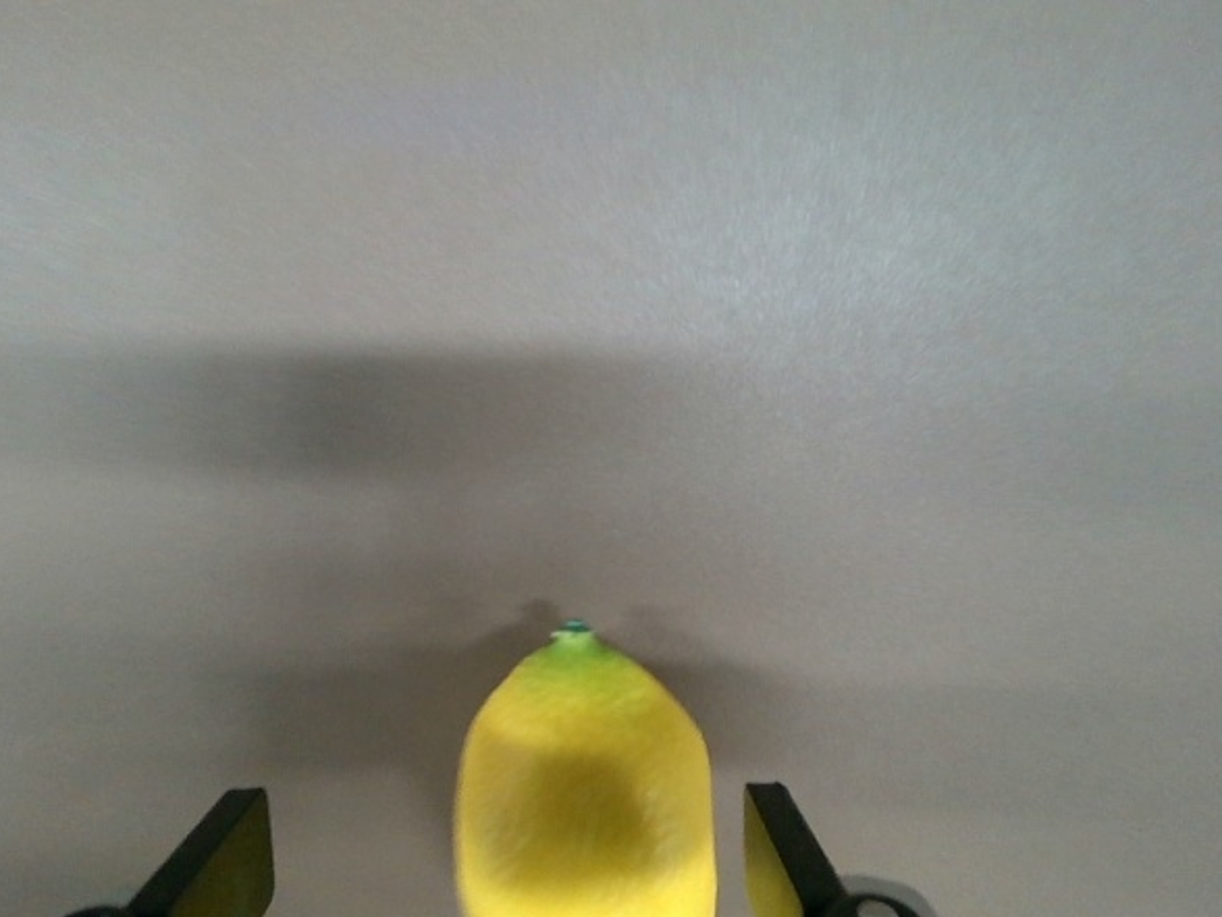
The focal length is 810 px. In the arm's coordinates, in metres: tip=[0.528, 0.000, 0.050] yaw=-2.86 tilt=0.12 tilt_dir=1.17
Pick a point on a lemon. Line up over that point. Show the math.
Lemon: at (587, 882)
Where the gripper would land: (509, 795)
Error right in the image ≈ 0.016 m
Error up in the image ≈ -0.012 m
Image right, in the arm's axes = (cos(yaw), sin(yaw)) = (cos(-2.86), sin(-2.86)) = (-0.961, -0.278)
Image up, in the arm's axes = (-sin(yaw), cos(yaw)) = (0.278, -0.961)
Move = error right · image right + error up · image up = 0.016 · (-0.961, -0.278) + (-0.012) · (0.278, -0.961) = (-0.019, 0.007) m
New position = tip + move = (0.528, 0.000) + (-0.019, 0.007) = (0.509, 0.007) m
Length of the move = √((-0.019)² + 0.007²) = 0.02025 m
Already lined up (within 0.02 m)? 0.02025 ≥ 0.02, so no
